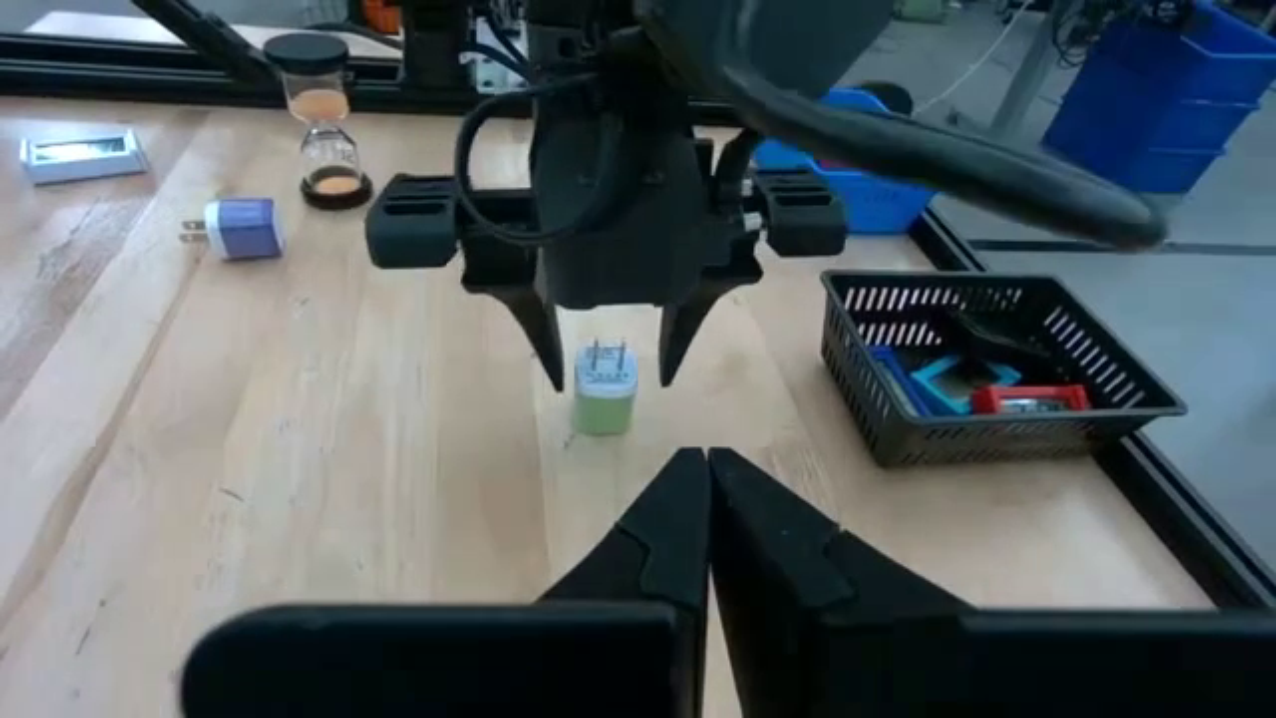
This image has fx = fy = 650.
- In the real world, how long is the plug?
A) 4.5 centimeters
B) 8.8 centimeters
C) 2.3 centimeters
D) 17.1 centimeters
- A)
- the plug how wide
A) 2.9 centimeters
B) 1.7 centimeters
C) 4.8 centimeters
- A)
